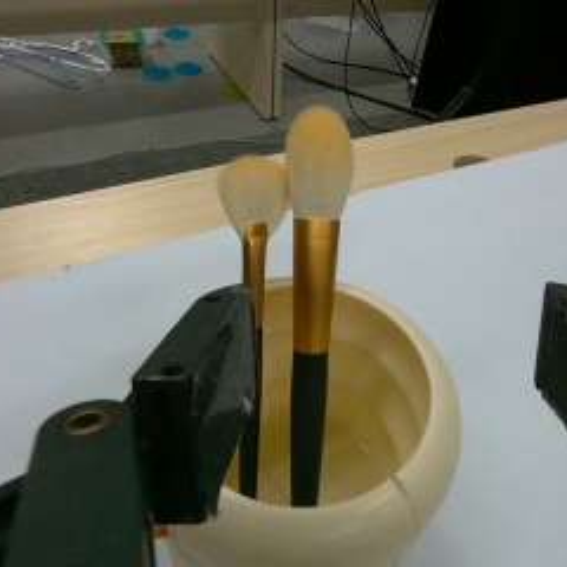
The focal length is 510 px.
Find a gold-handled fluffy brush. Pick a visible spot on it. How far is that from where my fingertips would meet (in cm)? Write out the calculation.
Where the fingertips would meet: pixel (402, 318), depth ≈ 11.4 cm
Gold-handled fluffy brush: pixel (320, 140), depth ≈ 15.9 cm
Forward = object depth − fingertip depth = 15.9 − 11.4 = 4.5 cm
Right of the fingertips ≈ -2.2 cm
Down from the fingertips ≈ -5.2 cm
Total distance = √(forward² + right² + down²) = √(4.5² + (-2.2)² + (-5.2)²) = 7.2 cm
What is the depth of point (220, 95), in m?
1.816
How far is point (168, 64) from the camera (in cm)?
189.2
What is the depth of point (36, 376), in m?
0.252
